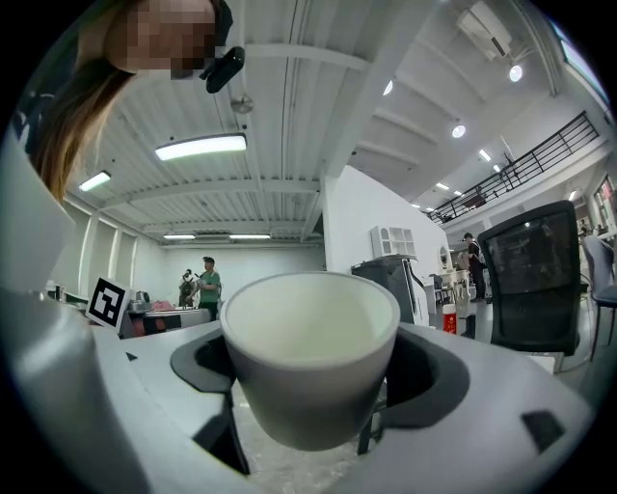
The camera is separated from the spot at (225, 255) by 5.11 meters.
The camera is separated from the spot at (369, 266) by 1.52 meters.
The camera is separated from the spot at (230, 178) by 2.41 meters.
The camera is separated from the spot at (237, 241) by 5.21 meters.
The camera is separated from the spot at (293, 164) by 2.25 meters.
